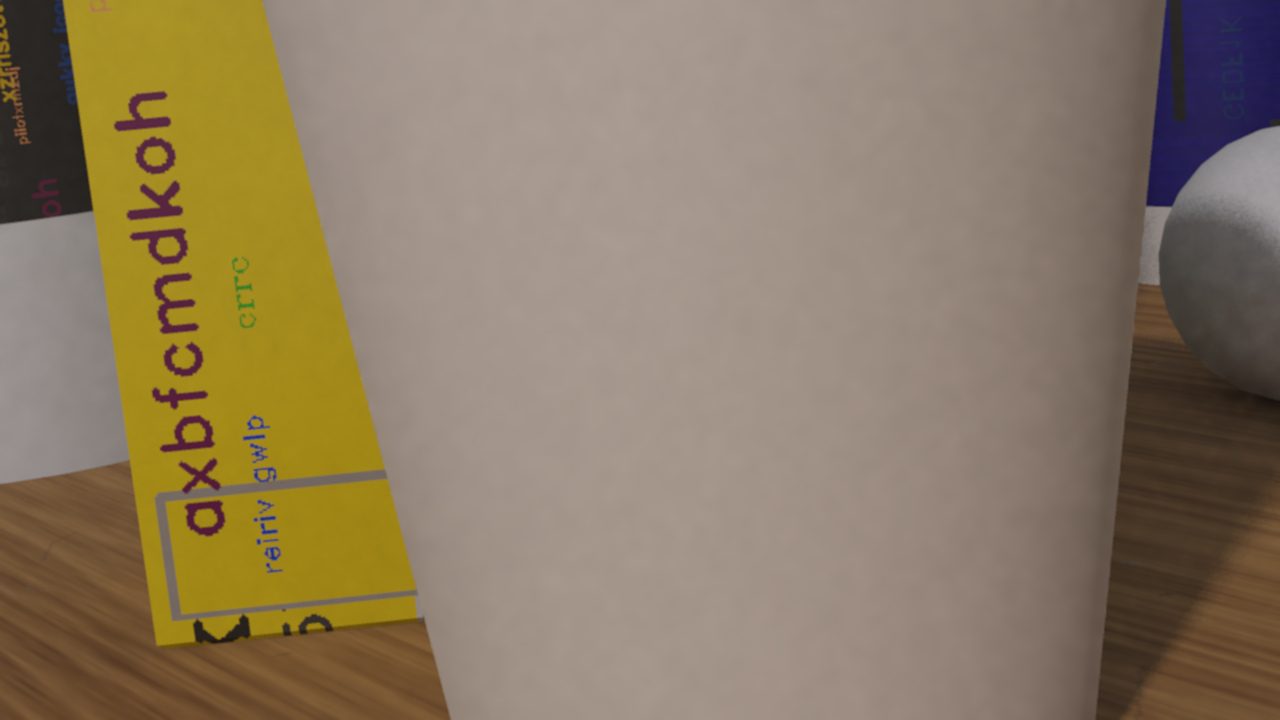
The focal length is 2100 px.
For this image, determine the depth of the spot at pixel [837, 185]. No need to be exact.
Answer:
Roughly 15 centimetres from the viewpoint.
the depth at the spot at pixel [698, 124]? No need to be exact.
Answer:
15 centimetres.
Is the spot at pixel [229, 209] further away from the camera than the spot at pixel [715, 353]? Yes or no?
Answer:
Yes
